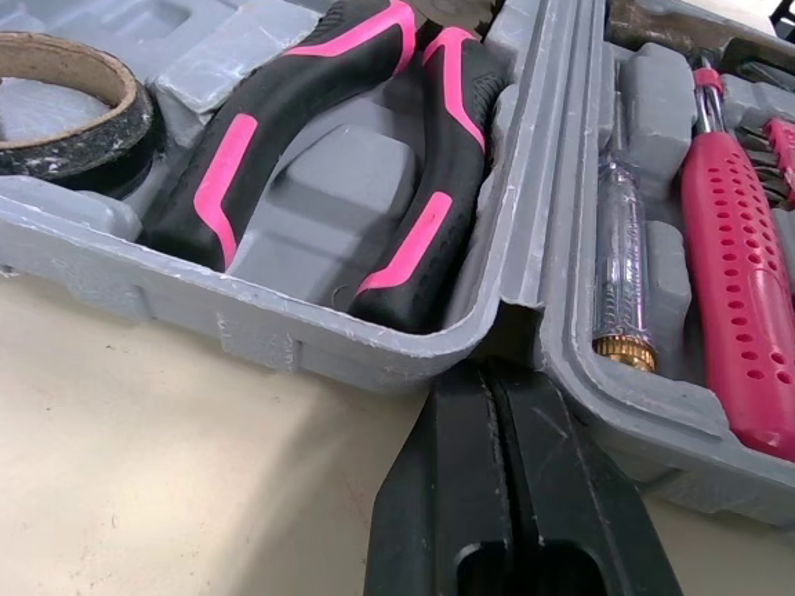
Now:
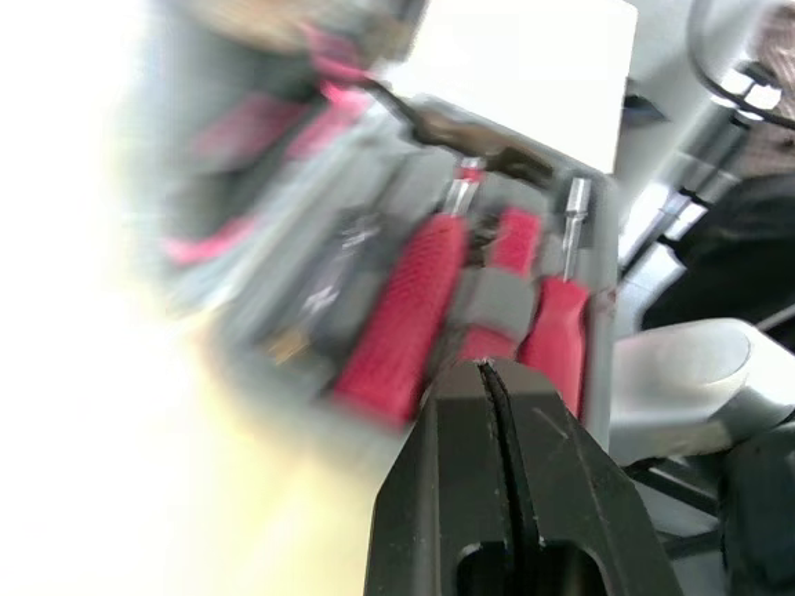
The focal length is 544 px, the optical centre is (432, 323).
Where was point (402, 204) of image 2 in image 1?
[656, 124]
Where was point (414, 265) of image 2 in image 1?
[723, 209]
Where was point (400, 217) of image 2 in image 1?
[662, 142]
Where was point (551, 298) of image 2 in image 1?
out of view
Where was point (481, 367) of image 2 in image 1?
on the gripper
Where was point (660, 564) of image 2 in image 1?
on the gripper
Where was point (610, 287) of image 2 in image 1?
out of view
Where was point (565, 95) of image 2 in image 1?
out of view
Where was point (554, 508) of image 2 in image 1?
on the gripper
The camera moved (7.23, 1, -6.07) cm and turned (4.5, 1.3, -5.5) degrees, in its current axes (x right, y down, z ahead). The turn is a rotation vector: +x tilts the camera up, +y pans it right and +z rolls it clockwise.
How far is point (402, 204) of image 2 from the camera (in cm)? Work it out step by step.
Same point in image 1: (656, 124)
Lens distortion: small
Corrected for the turn = (656, 124) rotated by (-4.5, -1.3, 5.5) degrees = (652, 194)
Shift in x = 652 - 402 = 250 px
Pixels from centre = 652 - 432 = 220 px
Depth = (focal length * move right - pixels from centre * move ahead) / shift = (544 * 7.23 - 220 * (-6.07)) / 250 = (3933.12 - (-1335.4)) / 250 = 5268.52 / 250 = 21.1 cm
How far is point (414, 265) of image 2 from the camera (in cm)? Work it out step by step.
Same point in image 1: (723, 209)
Lens distortion: small
Corrected for the turn = (723, 209) rotated by (-4.5, -1.3, 5.5) degrees = (712, 281)
Shift in x = 712 - 414 = 298 px
Pixels from centre = 712 - 432 = 280 px
Depth = (focal length * move right - pixels from centre * move ahead) / shift = (544 * 7.23 - 280 * (-6.07)) / 298 = (3933.12 - (-1699.6)) / 298 = 5632.72 / 298 = 18.9 cm
